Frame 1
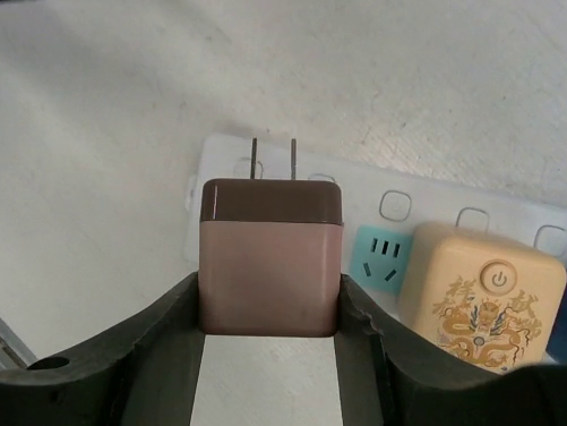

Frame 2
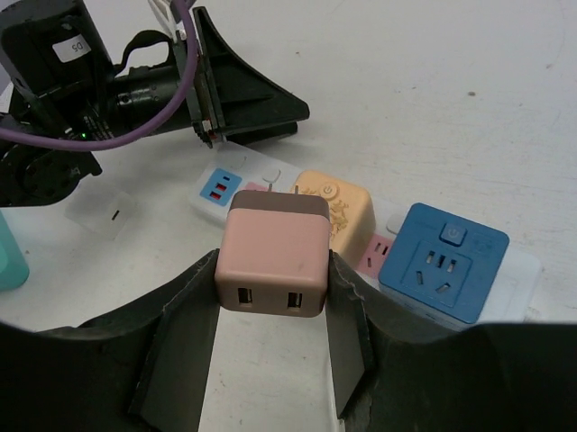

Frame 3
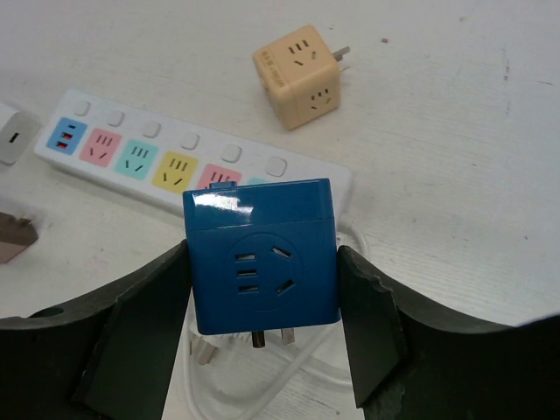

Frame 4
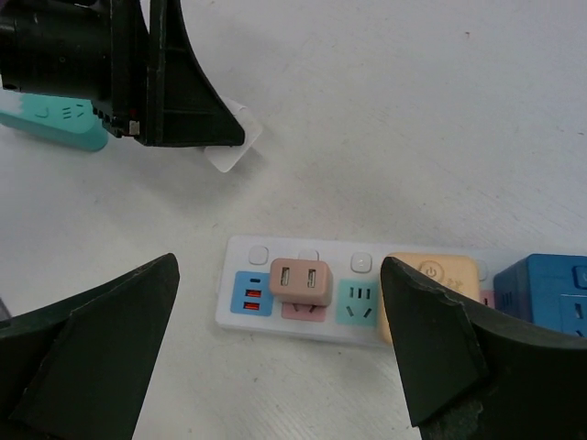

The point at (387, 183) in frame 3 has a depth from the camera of 292 millimetres.
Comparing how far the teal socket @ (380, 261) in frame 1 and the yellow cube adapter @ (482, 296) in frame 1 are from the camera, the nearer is the yellow cube adapter.
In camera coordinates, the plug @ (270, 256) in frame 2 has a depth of 125 millimetres.
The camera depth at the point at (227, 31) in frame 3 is 368 millimetres.
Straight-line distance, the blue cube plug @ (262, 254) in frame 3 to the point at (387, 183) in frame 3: 191 millimetres.
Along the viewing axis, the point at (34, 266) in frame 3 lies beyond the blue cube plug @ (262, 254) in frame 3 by 197 millimetres.
